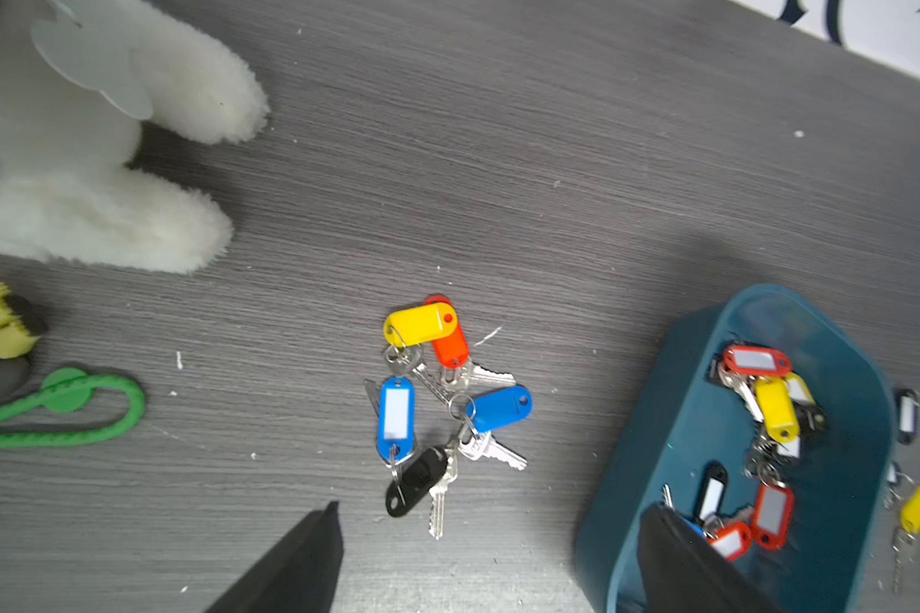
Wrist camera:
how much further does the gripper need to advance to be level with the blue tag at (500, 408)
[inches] 5.7 in or so.
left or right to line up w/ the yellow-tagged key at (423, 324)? I'd say left.
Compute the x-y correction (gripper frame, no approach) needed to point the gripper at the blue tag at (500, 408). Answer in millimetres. Shift 14 mm right and 80 mm down.
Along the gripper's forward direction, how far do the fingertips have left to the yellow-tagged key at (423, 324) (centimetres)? 15.8 cm along the approach axis.
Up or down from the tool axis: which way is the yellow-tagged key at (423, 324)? Shift down.
